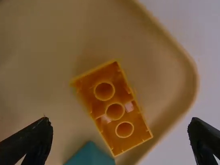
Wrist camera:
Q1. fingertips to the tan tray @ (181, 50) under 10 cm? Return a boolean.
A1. True

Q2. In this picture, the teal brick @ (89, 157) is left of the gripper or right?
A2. Going by the photo, left.

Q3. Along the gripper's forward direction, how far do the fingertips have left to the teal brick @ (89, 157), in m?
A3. 0.009 m.

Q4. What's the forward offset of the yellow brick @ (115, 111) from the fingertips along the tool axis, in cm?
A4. Roughly 1.2 cm ahead of the tips.

